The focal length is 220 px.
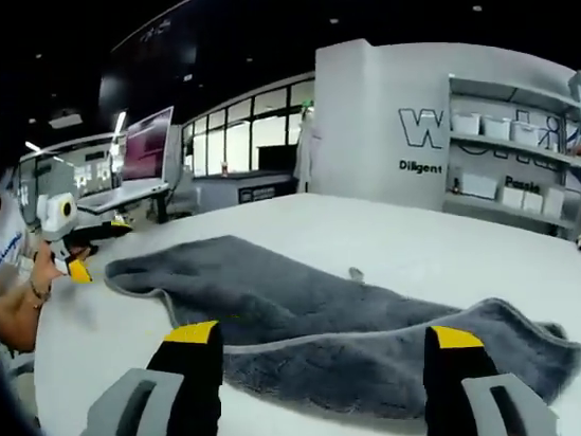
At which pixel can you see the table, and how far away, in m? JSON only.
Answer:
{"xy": [412, 248], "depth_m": 0.452}

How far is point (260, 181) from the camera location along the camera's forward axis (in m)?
2.497

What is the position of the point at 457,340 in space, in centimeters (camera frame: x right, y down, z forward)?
(7.4, 5.5, 6.8)

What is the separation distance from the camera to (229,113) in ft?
15.982

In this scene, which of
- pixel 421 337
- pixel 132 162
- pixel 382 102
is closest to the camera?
pixel 421 337

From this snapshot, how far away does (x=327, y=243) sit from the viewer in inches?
19.68

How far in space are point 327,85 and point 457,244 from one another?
8.932 ft

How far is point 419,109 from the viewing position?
2016mm

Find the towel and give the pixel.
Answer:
(316, 327)

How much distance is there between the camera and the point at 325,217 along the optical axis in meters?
0.721

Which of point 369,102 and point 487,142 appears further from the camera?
point 369,102

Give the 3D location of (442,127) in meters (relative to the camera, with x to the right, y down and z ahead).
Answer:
(1.633, -1.028, 1.895)

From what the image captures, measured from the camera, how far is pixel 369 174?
2522 mm

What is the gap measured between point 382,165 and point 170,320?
2.617m

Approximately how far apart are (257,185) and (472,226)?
2.175 m

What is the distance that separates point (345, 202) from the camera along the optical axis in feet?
3.194

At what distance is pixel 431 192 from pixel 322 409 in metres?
2.573

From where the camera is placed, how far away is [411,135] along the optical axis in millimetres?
2157

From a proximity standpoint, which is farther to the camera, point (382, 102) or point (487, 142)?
point (382, 102)
